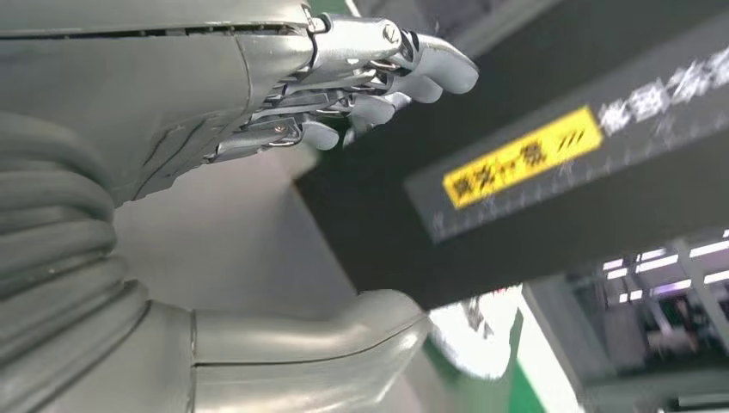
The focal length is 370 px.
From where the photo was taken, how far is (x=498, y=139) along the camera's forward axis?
240 mm

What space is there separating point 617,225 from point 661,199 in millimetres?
26

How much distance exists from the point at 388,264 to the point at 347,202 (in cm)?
6.2

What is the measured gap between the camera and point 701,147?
0.192 meters

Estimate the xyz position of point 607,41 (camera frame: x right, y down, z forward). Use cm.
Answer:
(12.9, -9.0, 19.7)

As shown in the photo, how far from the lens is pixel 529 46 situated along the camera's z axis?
0.705 feet

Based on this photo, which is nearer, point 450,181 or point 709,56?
point 709,56

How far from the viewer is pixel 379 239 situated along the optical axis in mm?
309

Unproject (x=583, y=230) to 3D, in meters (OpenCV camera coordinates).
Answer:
(0.136, 0.013, 0.232)

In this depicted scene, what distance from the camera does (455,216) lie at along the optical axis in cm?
27.0

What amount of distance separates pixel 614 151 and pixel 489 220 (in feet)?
0.278

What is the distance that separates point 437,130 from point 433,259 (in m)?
0.100

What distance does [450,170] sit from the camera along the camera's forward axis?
261 mm

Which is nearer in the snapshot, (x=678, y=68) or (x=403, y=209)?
(x=678, y=68)

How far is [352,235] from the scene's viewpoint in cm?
32.0

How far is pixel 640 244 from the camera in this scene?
8.62 inches

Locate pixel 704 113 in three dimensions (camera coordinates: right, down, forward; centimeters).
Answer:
(17.2, -4.9, 18.7)

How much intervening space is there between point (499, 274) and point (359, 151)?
0.140 meters

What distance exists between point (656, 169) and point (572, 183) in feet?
0.137

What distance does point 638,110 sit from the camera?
19.9 cm

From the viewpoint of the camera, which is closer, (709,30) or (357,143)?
(709,30)
